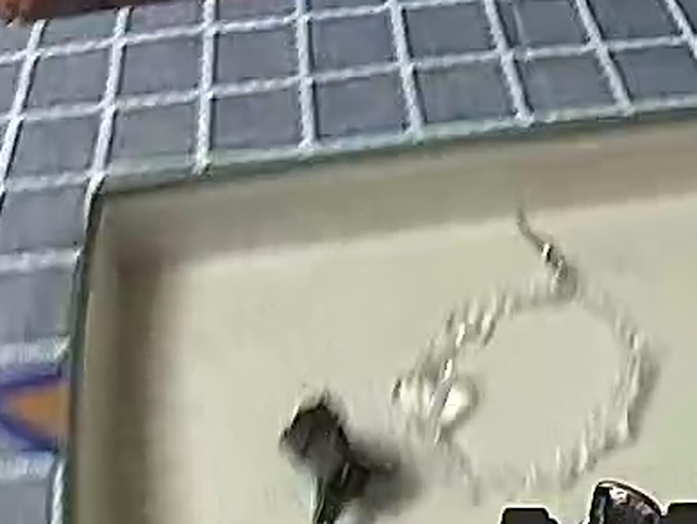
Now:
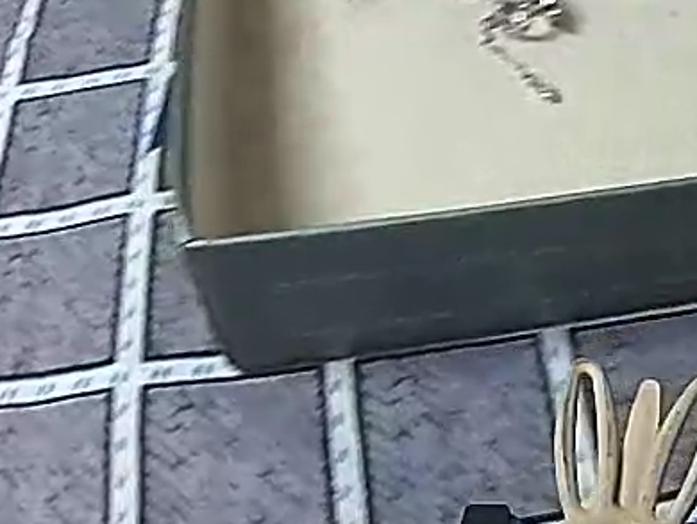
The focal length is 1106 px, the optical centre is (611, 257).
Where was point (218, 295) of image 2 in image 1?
out of view
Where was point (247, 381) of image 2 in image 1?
out of view
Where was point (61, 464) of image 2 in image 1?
out of view
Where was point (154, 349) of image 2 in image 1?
out of view
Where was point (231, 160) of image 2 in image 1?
out of view
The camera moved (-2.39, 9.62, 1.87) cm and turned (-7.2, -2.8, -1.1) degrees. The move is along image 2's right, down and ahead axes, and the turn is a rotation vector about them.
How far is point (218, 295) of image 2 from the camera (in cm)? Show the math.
Match in image 1: out of view, so can't triangulate
Depth ~ 17.3 cm
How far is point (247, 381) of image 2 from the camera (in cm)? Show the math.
Match in image 1: out of view, so can't triangulate
Depth ~ 19.1 cm
